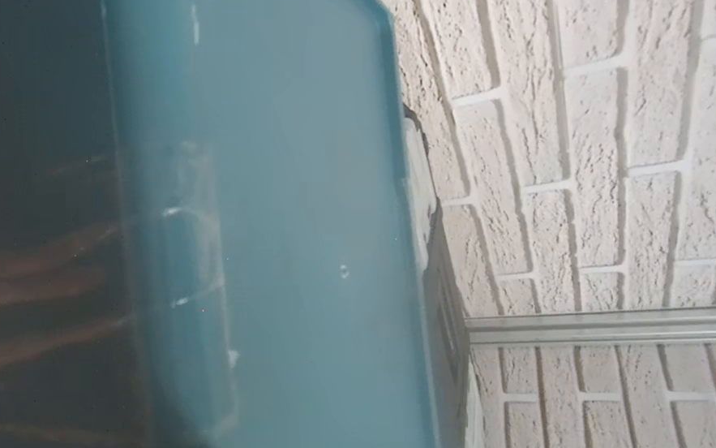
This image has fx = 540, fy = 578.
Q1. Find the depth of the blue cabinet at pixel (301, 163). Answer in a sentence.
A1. From the look of it, the blue cabinet at pixel (301, 163) is 6.3 inches from the camera.

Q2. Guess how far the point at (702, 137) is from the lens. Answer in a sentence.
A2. In this image, the depth of the point at (702, 137) is roughly 27.1 inches.

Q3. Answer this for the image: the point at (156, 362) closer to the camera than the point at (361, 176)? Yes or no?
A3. yes

